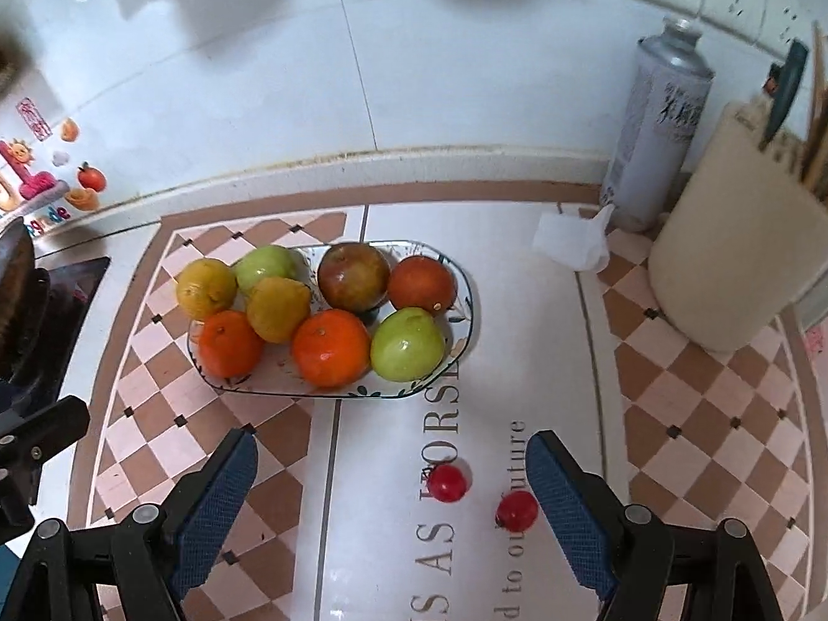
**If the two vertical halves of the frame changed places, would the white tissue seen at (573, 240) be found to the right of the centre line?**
no

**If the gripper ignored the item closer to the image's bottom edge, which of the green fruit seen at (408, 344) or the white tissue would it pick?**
the white tissue

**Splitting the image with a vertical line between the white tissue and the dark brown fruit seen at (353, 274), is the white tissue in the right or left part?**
right

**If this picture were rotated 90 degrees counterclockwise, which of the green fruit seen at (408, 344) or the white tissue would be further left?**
the white tissue

